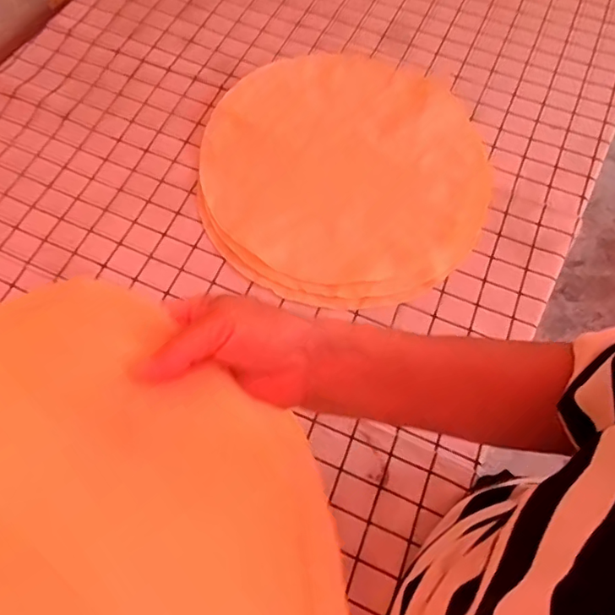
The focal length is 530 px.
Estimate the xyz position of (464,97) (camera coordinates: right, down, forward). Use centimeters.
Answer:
(21.9, -29.3, 74.0)

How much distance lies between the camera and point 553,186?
679 millimetres

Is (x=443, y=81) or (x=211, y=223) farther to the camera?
(x=443, y=81)

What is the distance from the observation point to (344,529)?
0.502 metres

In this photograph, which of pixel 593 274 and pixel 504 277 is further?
pixel 593 274

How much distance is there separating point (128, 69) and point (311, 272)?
411 mm

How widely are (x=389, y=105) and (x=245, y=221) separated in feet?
0.877

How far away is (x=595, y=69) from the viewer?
30.00 inches

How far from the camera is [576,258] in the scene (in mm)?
1547

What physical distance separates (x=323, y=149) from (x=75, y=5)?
17.89 inches

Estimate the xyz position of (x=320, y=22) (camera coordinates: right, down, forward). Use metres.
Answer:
(0.020, -0.427, 0.794)

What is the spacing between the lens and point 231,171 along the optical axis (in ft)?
2.161

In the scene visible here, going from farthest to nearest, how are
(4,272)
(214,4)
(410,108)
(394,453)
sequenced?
1. (214,4)
2. (410,108)
3. (4,272)
4. (394,453)

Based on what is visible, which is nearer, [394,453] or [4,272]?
[394,453]

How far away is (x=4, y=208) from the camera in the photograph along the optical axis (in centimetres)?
64.1

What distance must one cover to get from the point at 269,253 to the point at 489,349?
0.332 meters

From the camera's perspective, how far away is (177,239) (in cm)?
63.5

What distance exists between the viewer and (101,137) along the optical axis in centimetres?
69.7

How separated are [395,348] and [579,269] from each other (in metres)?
1.363

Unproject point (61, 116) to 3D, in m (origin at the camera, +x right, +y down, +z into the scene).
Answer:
(-0.328, -0.255, 0.707)

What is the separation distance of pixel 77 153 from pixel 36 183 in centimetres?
6.6

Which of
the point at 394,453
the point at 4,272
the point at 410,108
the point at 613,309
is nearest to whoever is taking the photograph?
the point at 394,453

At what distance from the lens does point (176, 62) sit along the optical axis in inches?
29.64
